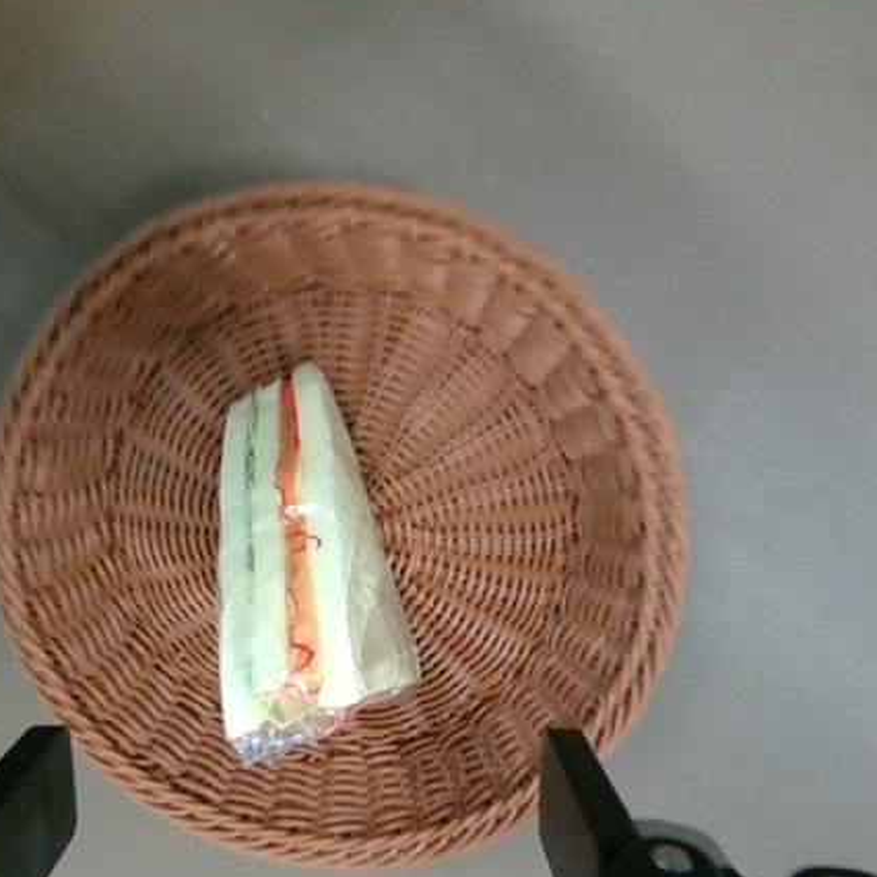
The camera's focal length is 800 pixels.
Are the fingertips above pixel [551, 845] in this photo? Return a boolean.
true

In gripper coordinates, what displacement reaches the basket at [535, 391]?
8.5 centimetres to the right, 6.0 centimetres up and 20.0 centimetres forward

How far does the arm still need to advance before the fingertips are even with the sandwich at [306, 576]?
12.4 centimetres

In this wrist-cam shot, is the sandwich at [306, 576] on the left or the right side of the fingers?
left

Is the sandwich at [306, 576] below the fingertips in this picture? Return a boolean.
false

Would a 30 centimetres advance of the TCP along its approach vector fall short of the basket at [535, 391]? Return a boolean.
false

